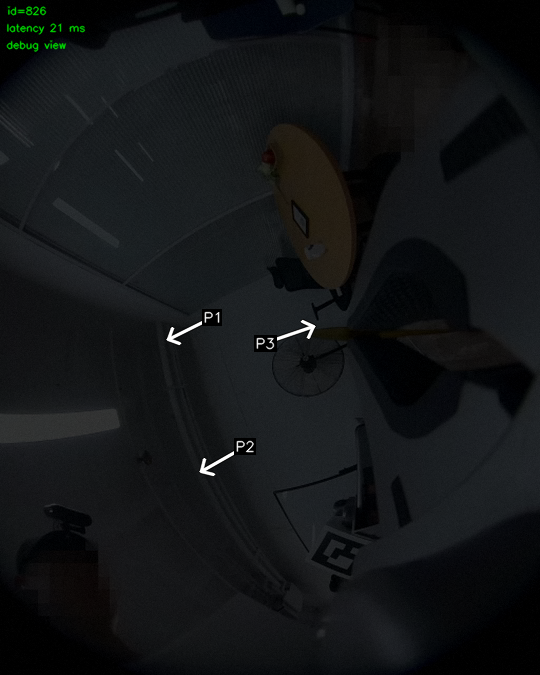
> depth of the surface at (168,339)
2.03 m
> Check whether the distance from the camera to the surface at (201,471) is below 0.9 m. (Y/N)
N
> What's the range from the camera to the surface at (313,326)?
2.00 m
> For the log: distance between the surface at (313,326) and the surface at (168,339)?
2.01 m
